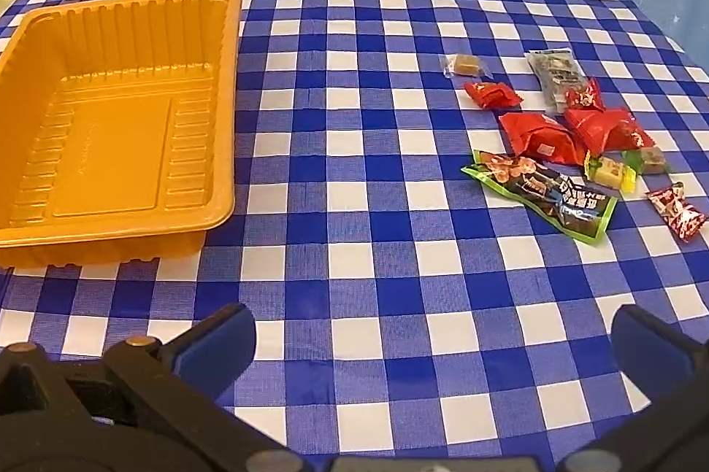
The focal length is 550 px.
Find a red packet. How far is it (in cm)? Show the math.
Position in the image: (531, 134)
Opposite edges: (503, 129), (579, 145)
Size in pixels = √((579 - 503)² + (145 - 129)²) = 78 px
Physical size ≈ 6.2 cm
Distance = focal length · physical size / size in pixels = 550 · 6.2 / 78 = 43.7 cm
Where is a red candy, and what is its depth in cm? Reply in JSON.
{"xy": [487, 95], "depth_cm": 45.1}
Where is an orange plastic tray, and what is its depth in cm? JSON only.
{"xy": [93, 147], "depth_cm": 37.1}
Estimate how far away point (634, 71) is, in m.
0.54
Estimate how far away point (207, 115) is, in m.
0.41
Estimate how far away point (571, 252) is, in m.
0.37
